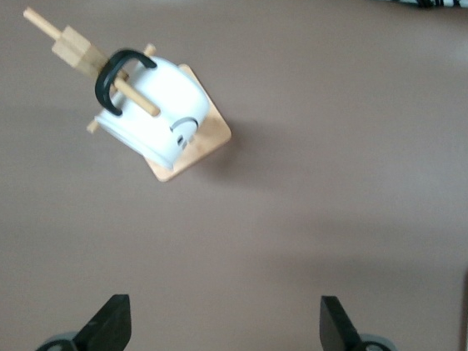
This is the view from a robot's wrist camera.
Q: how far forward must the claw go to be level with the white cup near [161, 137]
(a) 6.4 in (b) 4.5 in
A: a
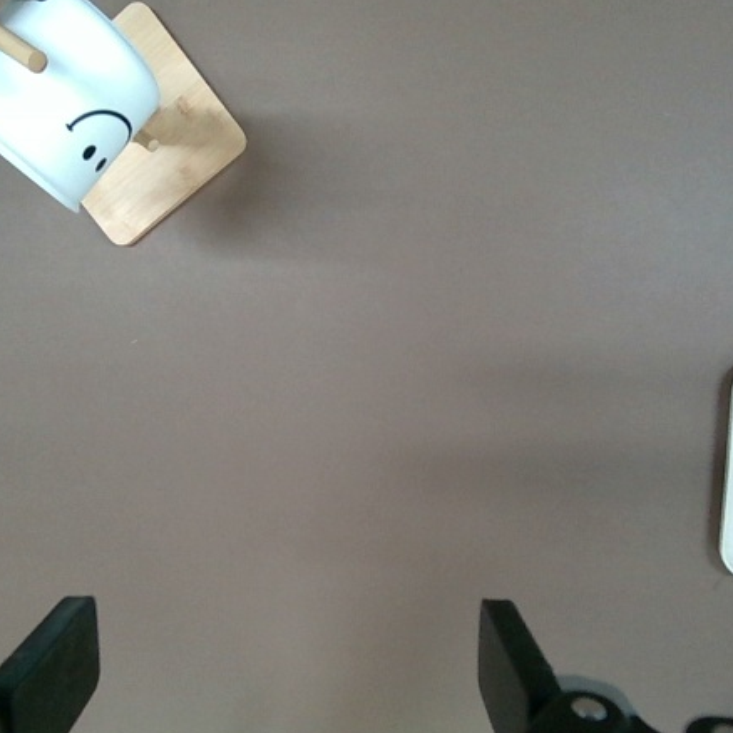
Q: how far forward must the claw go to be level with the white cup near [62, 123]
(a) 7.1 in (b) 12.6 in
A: a
